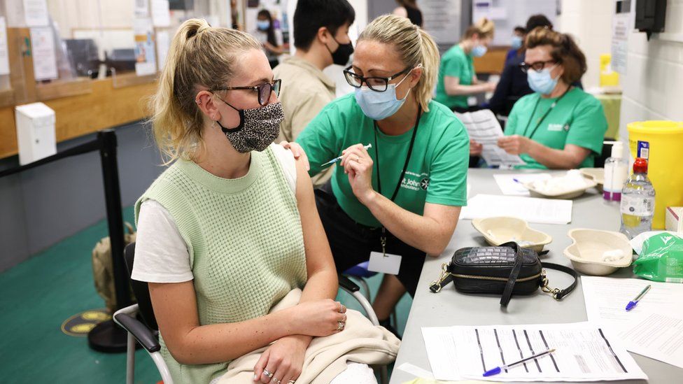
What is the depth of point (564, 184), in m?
2.271
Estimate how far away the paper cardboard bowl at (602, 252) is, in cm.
169.1
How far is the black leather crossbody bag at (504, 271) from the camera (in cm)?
145.7
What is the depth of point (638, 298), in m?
1.388
